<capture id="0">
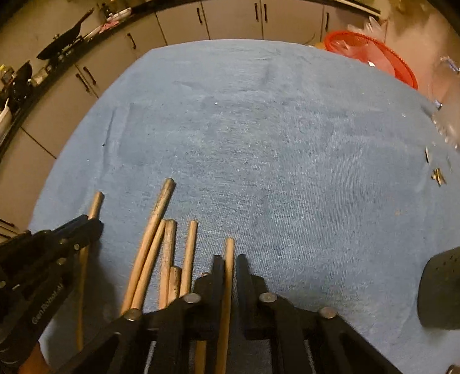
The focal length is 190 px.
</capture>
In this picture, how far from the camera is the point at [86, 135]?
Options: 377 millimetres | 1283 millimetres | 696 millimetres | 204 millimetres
204 millimetres
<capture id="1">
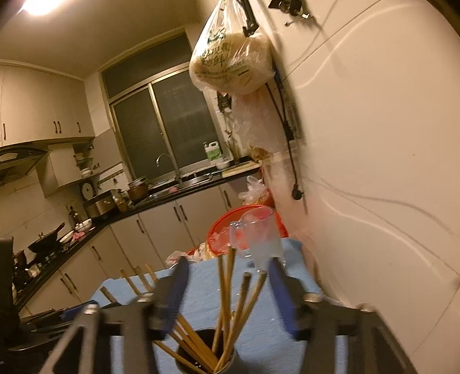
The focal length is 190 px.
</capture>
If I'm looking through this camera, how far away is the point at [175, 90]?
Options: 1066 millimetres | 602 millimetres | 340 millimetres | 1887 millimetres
1887 millimetres
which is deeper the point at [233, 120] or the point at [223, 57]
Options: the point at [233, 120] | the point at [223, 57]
the point at [233, 120]
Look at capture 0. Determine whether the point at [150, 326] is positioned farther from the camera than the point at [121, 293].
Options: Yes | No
No
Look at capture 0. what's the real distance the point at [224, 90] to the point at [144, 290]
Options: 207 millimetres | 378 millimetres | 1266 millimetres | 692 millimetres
207 millimetres
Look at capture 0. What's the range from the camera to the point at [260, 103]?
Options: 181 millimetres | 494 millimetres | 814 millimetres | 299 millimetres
181 millimetres
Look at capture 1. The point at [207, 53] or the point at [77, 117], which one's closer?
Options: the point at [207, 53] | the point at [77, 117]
the point at [207, 53]
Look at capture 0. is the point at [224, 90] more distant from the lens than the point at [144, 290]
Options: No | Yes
Yes
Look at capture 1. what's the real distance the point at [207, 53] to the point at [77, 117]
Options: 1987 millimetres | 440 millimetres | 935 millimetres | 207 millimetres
1987 millimetres
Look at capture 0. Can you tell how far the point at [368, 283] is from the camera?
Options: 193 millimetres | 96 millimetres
96 millimetres
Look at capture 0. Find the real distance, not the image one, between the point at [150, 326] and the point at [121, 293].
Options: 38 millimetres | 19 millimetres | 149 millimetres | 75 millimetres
75 millimetres
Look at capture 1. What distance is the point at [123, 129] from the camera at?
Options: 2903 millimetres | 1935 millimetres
1935 millimetres
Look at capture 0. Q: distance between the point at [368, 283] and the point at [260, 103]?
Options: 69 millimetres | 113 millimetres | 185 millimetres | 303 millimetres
185 millimetres
